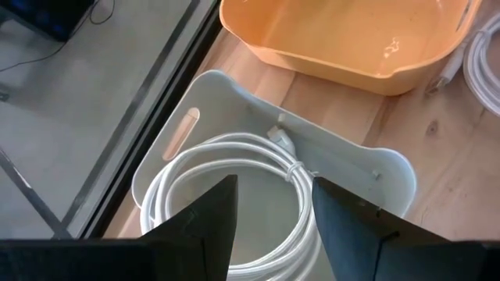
How far must the jaws travel forward to reach the level of the orange tray at [367, 44] (mm)? Say it as you would aloud. one hundred ninety millimetres
The orange tray at [367, 44], relative to the gripper: left side or right side? right
up or down in the cam view to aim at the orange tray at [367, 44] up
